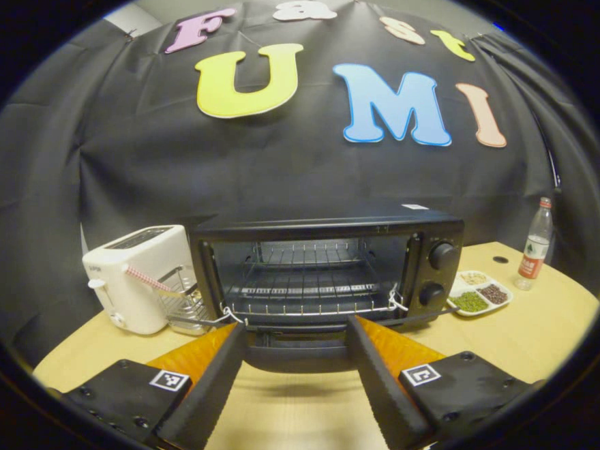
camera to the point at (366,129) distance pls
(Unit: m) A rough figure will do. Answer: approx. 0.52 m
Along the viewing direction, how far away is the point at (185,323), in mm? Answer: approx. 307 mm
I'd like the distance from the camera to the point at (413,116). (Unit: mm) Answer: approx. 507 mm
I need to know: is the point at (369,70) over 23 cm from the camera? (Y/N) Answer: Y
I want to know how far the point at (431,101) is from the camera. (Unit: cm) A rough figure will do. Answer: approx. 49 cm
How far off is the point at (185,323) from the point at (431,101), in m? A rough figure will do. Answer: approx. 0.91 m
